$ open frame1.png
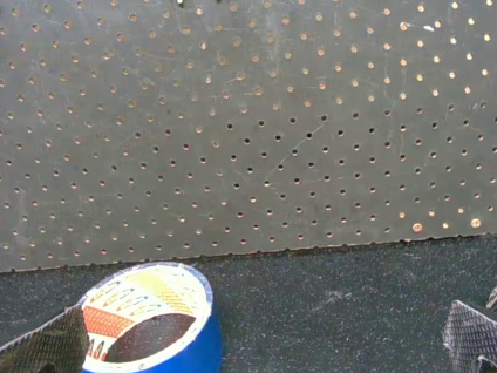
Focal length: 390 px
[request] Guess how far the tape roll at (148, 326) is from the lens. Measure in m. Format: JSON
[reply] {"result_m": 0.294}
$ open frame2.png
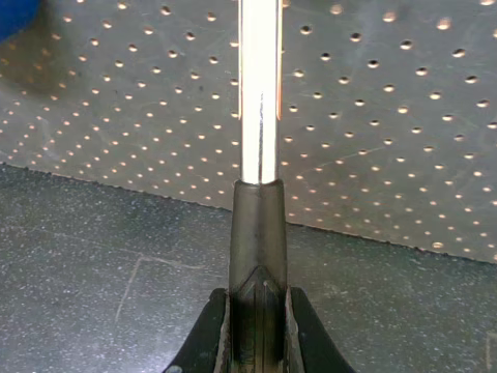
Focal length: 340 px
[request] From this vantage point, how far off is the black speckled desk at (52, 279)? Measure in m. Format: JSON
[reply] {"result_m": 0.303}
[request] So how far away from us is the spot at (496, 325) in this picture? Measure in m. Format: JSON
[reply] {"result_m": 0.272}
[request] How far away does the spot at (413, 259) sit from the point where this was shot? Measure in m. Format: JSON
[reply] {"result_m": 0.298}
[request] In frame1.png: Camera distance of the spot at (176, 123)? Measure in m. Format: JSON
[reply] {"result_m": 0.317}
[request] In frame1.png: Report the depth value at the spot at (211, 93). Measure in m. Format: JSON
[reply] {"result_m": 0.308}
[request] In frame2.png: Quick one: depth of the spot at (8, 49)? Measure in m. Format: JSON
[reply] {"result_m": 0.235}
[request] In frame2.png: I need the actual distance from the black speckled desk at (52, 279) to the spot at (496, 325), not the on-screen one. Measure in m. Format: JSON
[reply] {"result_m": 0.382}
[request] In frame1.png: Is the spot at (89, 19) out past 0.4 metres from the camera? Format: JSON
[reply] {"result": false}
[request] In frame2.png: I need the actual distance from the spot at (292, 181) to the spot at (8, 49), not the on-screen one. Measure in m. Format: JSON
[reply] {"result_m": 0.222}
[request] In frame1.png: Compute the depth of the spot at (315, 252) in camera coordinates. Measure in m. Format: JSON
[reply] {"result_m": 0.342}
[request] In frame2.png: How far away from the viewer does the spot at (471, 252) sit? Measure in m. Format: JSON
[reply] {"result_m": 0.285}
